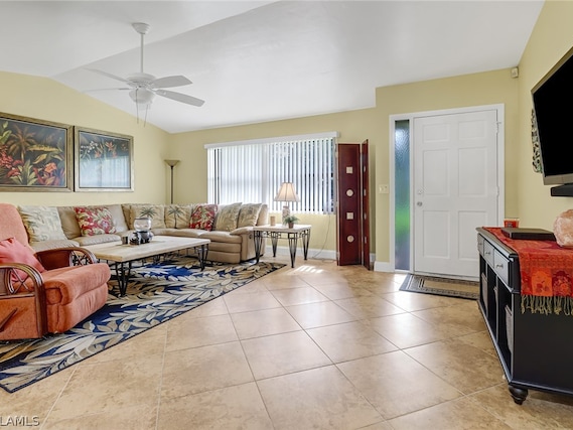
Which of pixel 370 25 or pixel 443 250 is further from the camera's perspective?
pixel 443 250

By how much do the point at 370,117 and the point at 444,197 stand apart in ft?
5.94

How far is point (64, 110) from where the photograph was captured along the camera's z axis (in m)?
4.94

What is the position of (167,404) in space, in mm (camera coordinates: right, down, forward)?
(-610, 973, 1625)

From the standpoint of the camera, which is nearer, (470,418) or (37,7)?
(470,418)

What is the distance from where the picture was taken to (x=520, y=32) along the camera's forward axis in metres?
3.01

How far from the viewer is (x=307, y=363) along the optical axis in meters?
2.02

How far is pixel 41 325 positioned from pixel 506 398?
3022 mm

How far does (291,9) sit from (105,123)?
419 cm

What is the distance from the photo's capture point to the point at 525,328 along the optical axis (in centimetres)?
157

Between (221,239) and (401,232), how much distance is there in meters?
2.69

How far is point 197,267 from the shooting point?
471cm

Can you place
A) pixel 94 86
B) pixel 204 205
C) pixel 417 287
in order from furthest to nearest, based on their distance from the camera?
pixel 204 205, pixel 94 86, pixel 417 287

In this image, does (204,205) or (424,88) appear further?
(204,205)

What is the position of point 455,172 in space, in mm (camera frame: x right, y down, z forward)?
(2118, -529, 3916)

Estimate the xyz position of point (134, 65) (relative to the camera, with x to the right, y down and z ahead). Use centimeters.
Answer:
(-198, -194, 412)

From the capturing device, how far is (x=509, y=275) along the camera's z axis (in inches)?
62.1

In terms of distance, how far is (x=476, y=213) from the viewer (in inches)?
151

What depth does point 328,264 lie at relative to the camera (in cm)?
497

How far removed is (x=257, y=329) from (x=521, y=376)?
1718 mm

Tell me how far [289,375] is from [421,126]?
352 cm

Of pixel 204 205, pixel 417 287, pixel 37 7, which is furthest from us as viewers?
pixel 204 205

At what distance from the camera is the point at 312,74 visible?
4.09 metres
